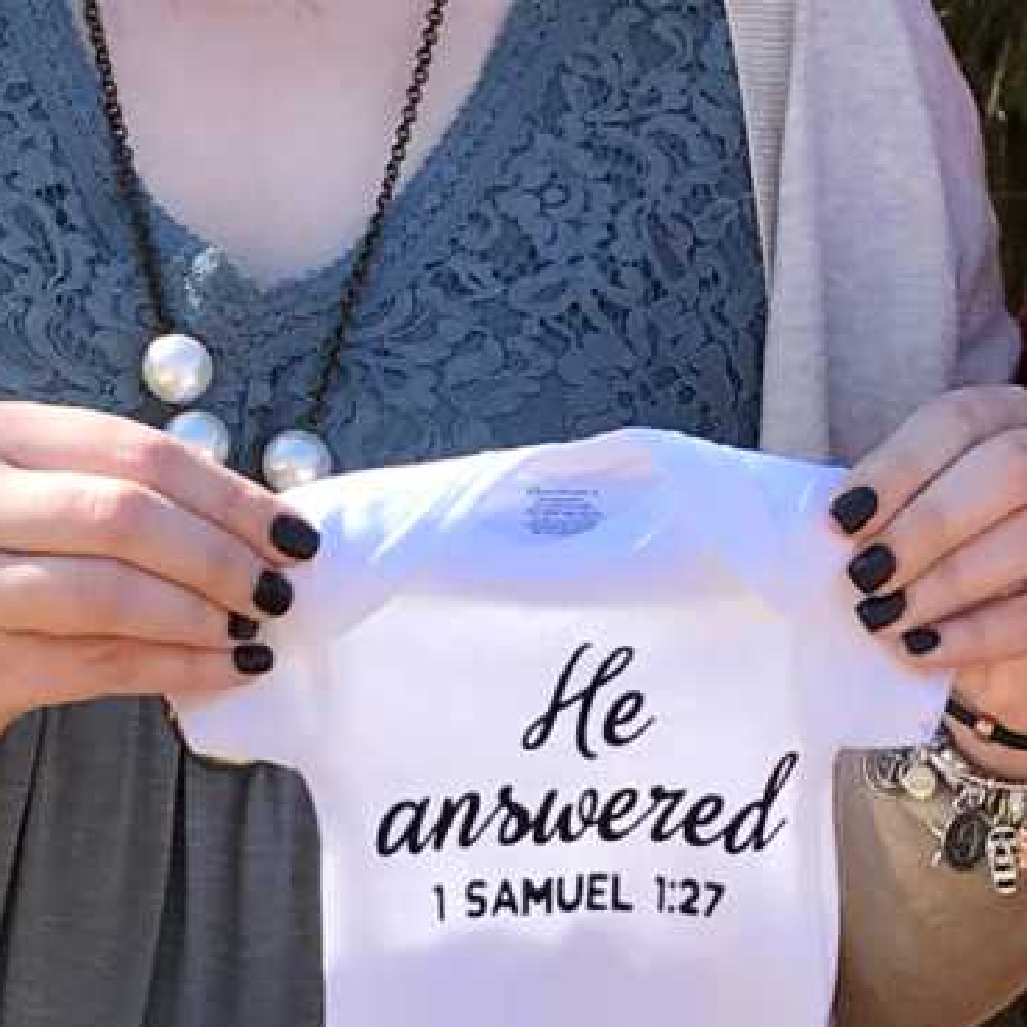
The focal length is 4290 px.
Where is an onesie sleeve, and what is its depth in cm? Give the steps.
Position in the image: (321, 613)
Edge pixels: (224, 761), (418, 466)
Apparent size = sqrt((418 - 224)**2 + (761 - 466)**2) = 353 px
Physical size ~ 11.2 cm
Distance from the camera = focal length * physical size / apparent size = 4290 * 11.2 / 353 = 136.1 cm
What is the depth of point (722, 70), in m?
1.479
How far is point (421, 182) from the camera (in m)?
1.447
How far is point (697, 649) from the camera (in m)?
1.380
